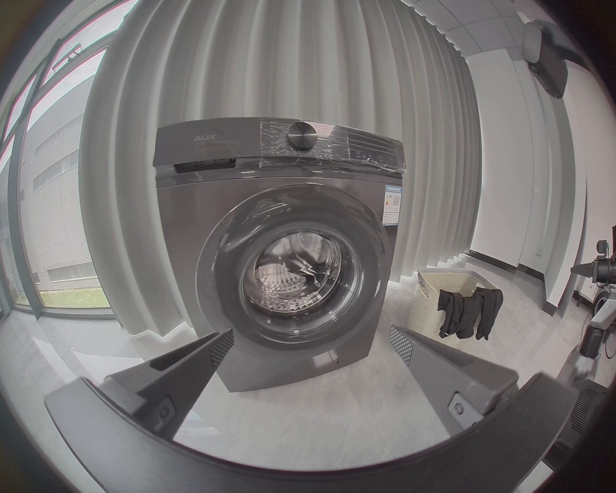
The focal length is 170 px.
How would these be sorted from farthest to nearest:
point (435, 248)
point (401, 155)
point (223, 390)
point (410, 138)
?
1. point (435, 248)
2. point (410, 138)
3. point (223, 390)
4. point (401, 155)

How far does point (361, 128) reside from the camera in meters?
0.766

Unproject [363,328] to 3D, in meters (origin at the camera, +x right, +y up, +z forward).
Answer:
(0.199, -0.292, 0.542)

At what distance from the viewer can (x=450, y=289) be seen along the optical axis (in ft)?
2.360

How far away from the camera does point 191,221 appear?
0.936ft

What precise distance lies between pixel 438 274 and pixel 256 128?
96.3 cm

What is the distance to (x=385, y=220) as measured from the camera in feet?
1.395

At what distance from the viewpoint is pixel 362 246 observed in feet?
1.294

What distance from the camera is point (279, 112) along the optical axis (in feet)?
2.185

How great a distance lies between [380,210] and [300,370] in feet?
1.946

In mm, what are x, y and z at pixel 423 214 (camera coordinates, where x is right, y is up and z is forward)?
(900, 245, 1120)

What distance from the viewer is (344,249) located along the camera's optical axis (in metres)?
0.412

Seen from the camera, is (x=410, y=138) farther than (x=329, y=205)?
Yes

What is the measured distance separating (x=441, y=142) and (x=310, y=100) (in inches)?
44.38

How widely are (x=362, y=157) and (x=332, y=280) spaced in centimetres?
35.4

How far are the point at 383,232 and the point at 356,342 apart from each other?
0.430 meters

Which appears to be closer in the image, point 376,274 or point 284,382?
point 376,274

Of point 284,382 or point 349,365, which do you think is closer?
point 284,382

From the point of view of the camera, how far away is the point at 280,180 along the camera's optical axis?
0.312 metres

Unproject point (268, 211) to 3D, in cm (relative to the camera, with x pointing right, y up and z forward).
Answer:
(-7.2, 6.4, 29.8)

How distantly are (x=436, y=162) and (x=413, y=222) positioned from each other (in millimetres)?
583

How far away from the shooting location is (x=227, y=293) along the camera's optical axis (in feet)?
1.065

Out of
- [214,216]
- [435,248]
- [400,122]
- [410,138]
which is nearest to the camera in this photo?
[214,216]
